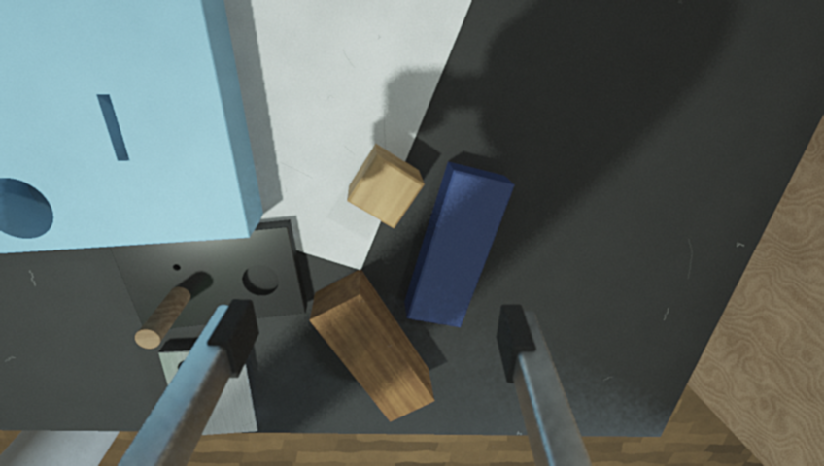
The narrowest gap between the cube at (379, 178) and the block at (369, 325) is 4 cm.
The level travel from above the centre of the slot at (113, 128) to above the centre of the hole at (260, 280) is 10 cm.
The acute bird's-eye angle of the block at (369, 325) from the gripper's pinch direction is 61°.
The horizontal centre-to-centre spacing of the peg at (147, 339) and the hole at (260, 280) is 5 cm.
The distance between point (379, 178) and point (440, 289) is 8 cm.
